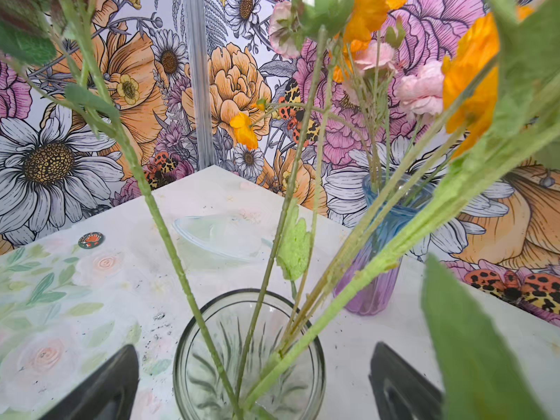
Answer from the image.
Point 422,62 is it farther from camera than point 42,341? (Y/N)
Y
How far back from the lens is point 229,281 in cm? Number only.
45.5
How far back from the lens is point 287,36 in cm? Number only.
43.1
Point 420,109 — depth in cm? Number only.
33.5
Depth to point 84,310, please. Use cm. Number only.
36.7
I want to know how far point 372,337 is from the camera. Use cm. Number only.
40.5
